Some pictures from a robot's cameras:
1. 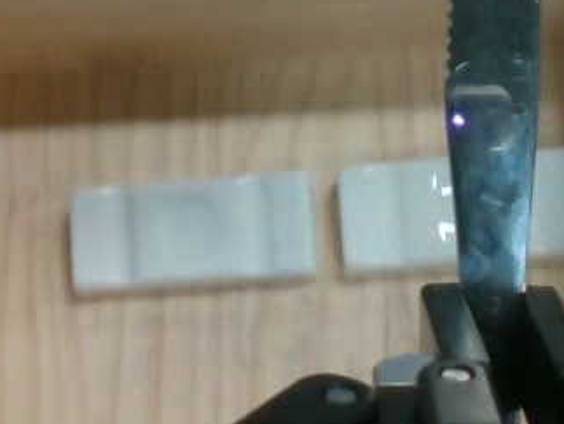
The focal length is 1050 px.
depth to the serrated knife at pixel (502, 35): 17.5 cm
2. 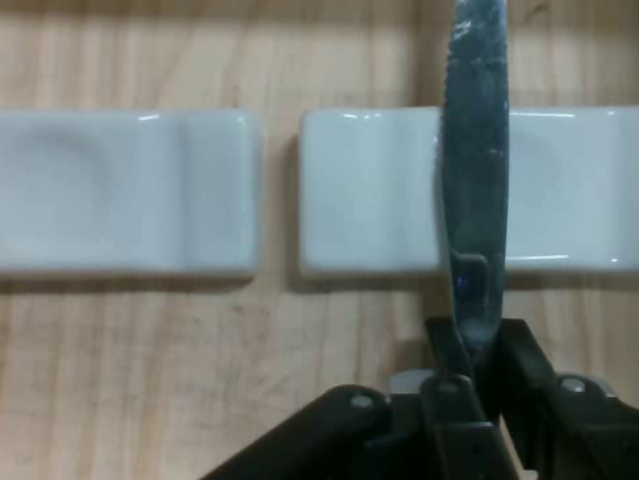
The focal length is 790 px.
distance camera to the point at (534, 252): 21.2 cm
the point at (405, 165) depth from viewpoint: 21.2 cm
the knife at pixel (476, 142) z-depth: 19.3 cm
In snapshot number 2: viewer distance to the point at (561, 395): 13.6 cm
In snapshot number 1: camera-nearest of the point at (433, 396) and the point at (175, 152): the point at (433, 396)
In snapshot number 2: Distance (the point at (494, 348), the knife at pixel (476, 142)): 5.1 cm
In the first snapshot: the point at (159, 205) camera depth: 46.6 cm
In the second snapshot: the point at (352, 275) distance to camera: 21.7 cm
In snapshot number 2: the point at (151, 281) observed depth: 22.8 cm
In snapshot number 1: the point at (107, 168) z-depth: 49.4 cm
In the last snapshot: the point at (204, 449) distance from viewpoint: 22.0 cm
